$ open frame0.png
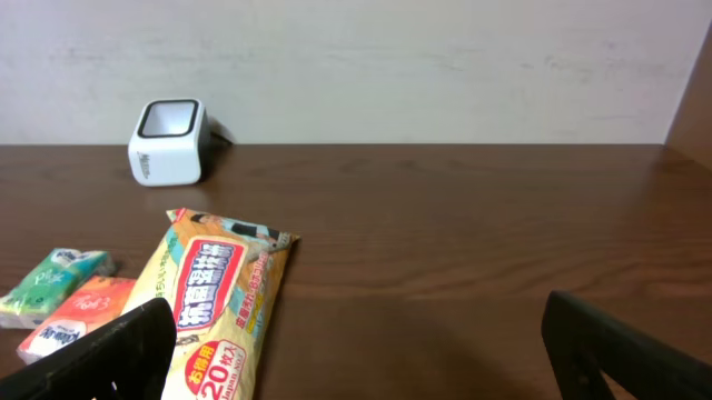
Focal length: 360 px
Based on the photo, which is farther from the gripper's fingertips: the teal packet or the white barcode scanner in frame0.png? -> the white barcode scanner
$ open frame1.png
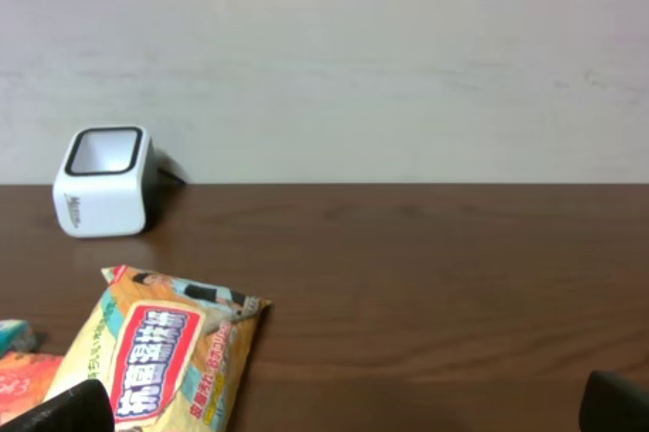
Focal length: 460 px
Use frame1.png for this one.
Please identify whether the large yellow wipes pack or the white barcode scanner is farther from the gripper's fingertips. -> the white barcode scanner
